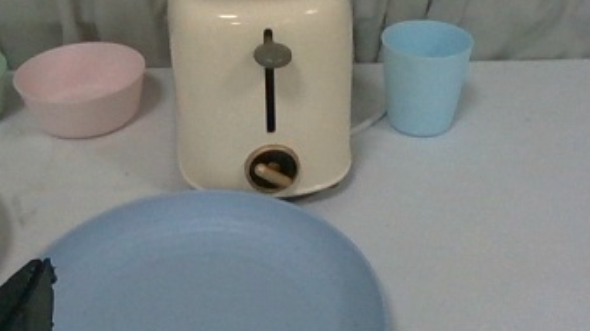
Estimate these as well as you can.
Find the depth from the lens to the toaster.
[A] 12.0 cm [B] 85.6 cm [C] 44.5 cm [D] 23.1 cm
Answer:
[C] 44.5 cm
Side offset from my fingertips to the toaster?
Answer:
0.4 cm left.
